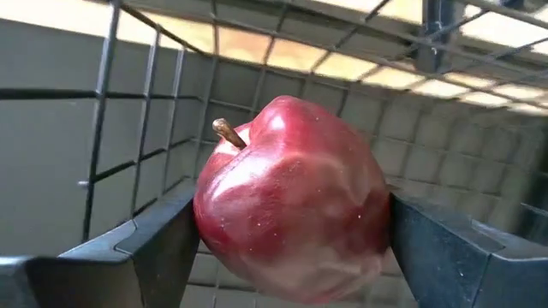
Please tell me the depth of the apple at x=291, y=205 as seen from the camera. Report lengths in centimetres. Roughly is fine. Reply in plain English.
About 7 cm from the camera.

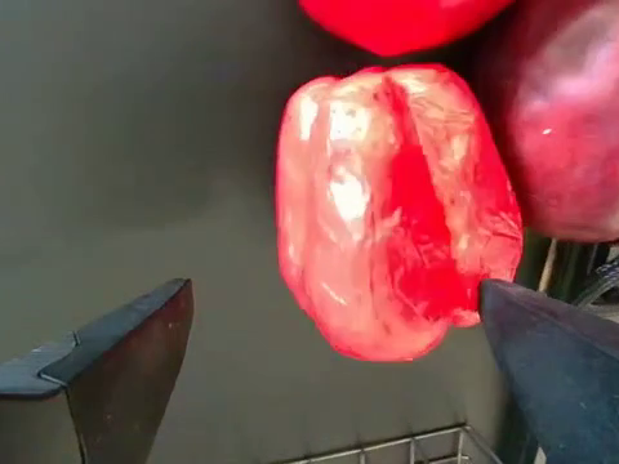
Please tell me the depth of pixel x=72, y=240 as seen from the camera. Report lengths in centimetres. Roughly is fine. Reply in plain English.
About 17 cm from the camera.

